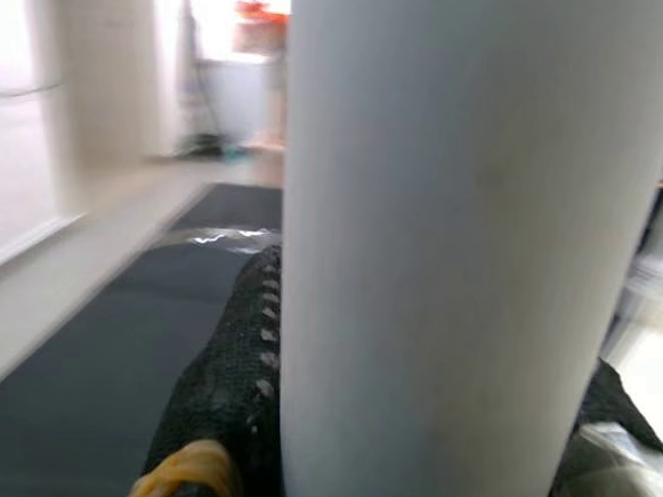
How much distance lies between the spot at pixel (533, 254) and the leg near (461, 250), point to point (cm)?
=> 0.8 centimetres
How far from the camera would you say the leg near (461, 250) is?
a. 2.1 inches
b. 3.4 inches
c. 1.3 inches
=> a
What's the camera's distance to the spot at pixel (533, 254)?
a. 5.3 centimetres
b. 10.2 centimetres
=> a
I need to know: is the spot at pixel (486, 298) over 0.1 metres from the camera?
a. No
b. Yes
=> a
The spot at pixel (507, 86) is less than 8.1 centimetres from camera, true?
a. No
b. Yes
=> b
